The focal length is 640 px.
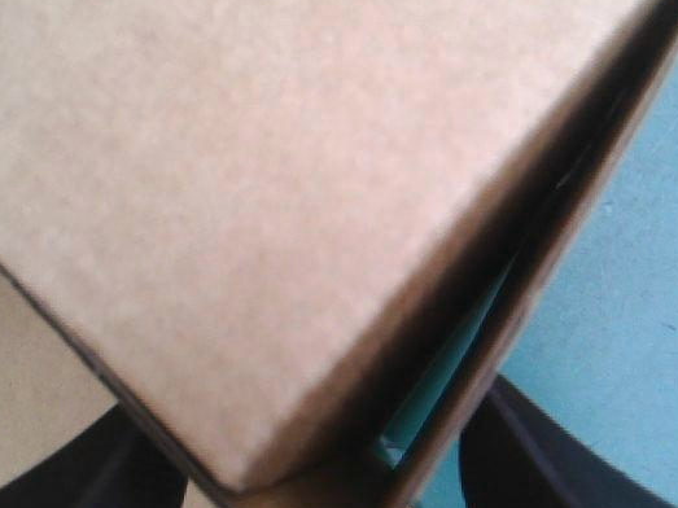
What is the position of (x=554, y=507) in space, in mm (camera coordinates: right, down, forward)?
(26, 31, 81)

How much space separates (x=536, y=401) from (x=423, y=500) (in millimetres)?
58

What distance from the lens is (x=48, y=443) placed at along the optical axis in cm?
28.2

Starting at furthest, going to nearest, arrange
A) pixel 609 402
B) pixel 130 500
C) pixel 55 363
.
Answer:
pixel 55 363 → pixel 609 402 → pixel 130 500

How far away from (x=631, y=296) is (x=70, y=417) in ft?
0.777

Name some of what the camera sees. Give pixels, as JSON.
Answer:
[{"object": "box", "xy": [245, 184]}]

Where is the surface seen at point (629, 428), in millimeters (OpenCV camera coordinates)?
(106, 64, 240)

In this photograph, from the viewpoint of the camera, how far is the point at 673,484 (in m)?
0.236

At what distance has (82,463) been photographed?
8.3cm

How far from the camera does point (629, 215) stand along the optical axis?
0.249 m

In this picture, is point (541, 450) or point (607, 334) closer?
point (541, 450)

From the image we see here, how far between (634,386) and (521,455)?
6.78 inches

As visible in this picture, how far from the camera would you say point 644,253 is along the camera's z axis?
0.809 feet

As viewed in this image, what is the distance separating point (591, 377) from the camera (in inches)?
9.63

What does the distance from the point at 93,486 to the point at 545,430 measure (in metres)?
0.064

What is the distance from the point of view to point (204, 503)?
26.6 centimetres

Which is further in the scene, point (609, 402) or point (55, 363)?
point (55, 363)

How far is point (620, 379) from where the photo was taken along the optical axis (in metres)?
0.243
